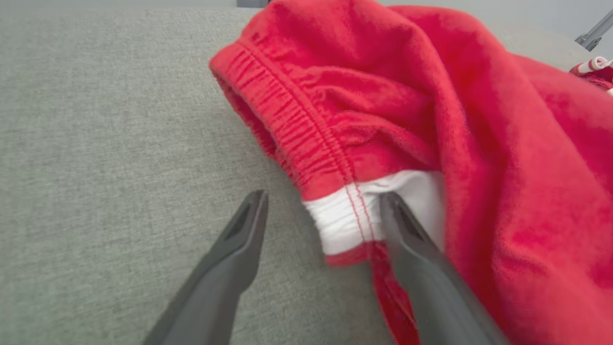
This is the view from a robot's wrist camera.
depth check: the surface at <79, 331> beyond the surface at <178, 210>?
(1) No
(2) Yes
1
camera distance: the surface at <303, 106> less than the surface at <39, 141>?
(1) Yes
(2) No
1
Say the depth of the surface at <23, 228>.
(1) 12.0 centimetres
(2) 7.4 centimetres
1
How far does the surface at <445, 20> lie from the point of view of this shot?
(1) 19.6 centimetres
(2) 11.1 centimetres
2
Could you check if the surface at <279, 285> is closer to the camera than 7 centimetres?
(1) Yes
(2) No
2
